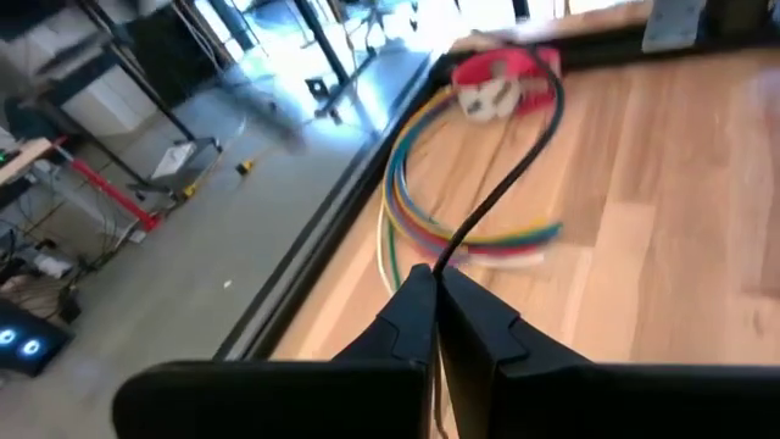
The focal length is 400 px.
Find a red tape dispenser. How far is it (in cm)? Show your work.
Location: (500, 81)
Endpoints: (458, 98), (541, 70)
Apparent span = √((541 − 458)² + (98 − 70)²) = 88 px
True span ≈ 10.3 cm
Depth = focal length × true span ÷ apparent span = 400 × 10.3 ÷ 88 = 46.8 cm
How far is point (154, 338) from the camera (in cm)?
184.1
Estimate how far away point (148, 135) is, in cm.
373.3
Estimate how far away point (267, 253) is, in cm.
193.4
